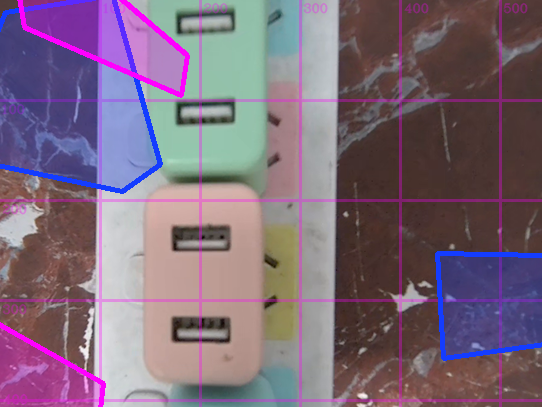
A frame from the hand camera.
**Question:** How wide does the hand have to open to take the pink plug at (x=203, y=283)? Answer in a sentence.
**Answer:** Side to side, the width of the pink plug at (x=203, y=283) is about 0.025 meters.

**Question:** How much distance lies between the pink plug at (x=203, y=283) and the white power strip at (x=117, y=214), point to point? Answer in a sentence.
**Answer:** The white power strip at (x=117, y=214) lies at a distance from the pink plug at (x=203, y=283) of about 0.061 meters.

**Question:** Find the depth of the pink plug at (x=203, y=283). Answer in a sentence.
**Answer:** The pink plug at (x=203, y=283) lies at roughly 0.087 meters from the camera.

